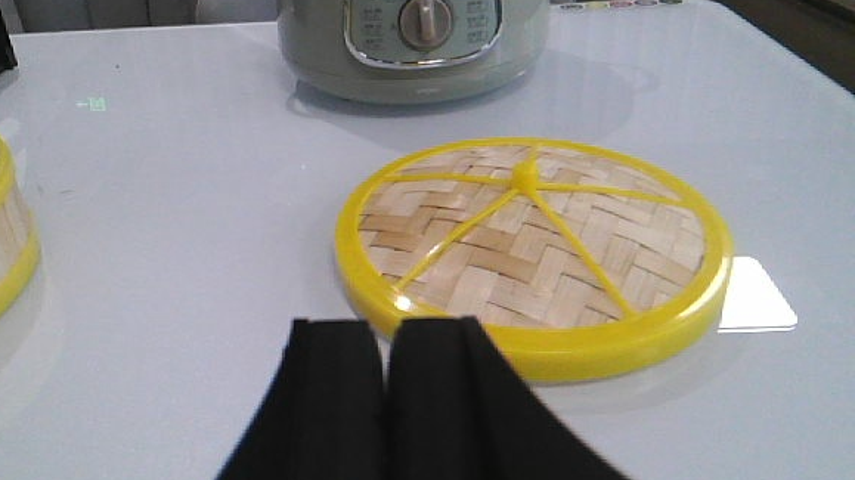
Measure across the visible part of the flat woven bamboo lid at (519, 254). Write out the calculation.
Real size ≈ 21.1 cm
Edges: (339, 218), (725, 296)
Size in the image = sqrt((725 - 339)^2 + (296 - 218)^2) = 394 px
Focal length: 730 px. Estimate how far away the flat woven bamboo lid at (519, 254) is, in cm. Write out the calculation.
Depth = focal length * real size / size in the image = 730 * 21.1 / 394 = 39.1 cm
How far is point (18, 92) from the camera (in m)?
0.71
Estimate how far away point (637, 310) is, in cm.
34.6
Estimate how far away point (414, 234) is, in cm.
40.2
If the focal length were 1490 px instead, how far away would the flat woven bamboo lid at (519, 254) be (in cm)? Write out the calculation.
Depth = focal length * real size / size in the image = 1490 * 21.1 / 394 = 79.8 cm
